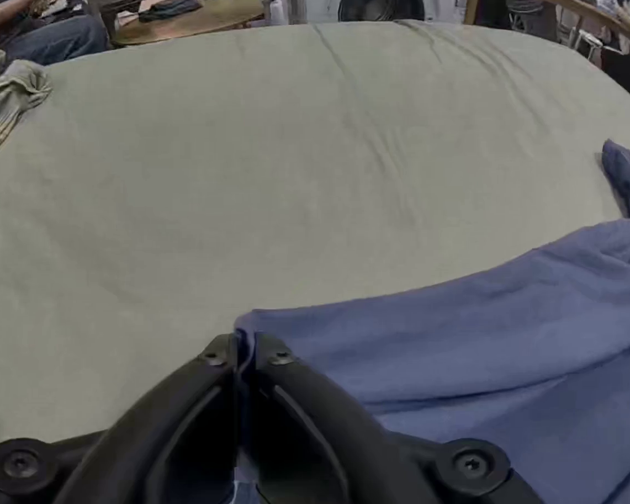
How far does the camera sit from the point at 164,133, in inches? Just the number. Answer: 12.1
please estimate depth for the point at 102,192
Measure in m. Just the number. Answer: 0.249
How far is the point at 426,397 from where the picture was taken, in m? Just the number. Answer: 0.162
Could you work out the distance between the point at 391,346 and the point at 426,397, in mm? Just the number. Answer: 36
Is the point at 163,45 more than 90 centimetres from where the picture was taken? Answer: no
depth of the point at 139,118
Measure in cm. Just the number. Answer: 32.4
